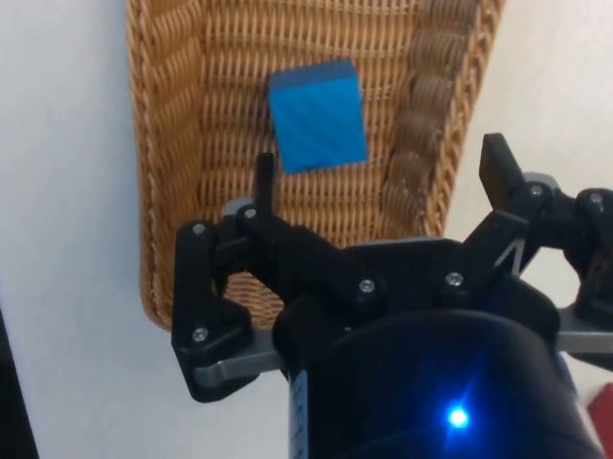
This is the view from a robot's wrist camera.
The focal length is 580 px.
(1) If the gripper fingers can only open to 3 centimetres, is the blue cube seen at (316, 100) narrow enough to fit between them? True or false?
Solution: False
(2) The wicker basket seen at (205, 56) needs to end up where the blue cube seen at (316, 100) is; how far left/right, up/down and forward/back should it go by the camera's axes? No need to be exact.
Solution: 7 centimetres right, 4 centimetres down and 4 centimetres back
